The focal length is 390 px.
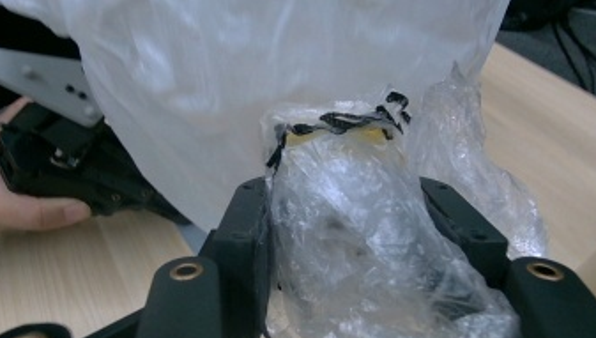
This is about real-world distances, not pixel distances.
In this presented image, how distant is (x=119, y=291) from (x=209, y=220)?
12.3 centimetres

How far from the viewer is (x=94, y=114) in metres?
0.234

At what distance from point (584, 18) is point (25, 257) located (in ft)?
6.821

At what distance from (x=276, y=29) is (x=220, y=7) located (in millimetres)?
19

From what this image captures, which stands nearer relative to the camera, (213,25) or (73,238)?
(213,25)

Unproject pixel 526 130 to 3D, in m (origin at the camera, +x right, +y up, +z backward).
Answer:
(0.232, 0.040, -0.383)

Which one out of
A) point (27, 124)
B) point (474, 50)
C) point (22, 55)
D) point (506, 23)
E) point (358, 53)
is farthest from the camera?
point (506, 23)

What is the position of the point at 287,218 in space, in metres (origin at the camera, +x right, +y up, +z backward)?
(-0.002, -0.012, -0.089)

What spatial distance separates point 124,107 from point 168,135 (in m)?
0.021

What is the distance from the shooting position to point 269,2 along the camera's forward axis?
124 millimetres

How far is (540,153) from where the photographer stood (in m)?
0.364

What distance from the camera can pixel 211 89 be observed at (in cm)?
14.0

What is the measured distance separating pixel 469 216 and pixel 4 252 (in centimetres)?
38.1

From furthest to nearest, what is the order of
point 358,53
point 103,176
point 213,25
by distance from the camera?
point 103,176, point 358,53, point 213,25

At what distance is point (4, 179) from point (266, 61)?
214mm

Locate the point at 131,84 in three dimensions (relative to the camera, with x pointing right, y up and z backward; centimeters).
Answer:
(-6.5, 3.3, -15.2)

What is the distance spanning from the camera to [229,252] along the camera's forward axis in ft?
0.242

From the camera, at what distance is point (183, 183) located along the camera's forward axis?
209 millimetres

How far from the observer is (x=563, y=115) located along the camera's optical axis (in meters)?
0.394

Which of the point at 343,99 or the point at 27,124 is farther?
the point at 27,124

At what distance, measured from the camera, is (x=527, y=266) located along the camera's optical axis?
0.225ft

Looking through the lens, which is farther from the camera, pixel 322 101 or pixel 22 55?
pixel 22 55

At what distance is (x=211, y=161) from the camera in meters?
0.182
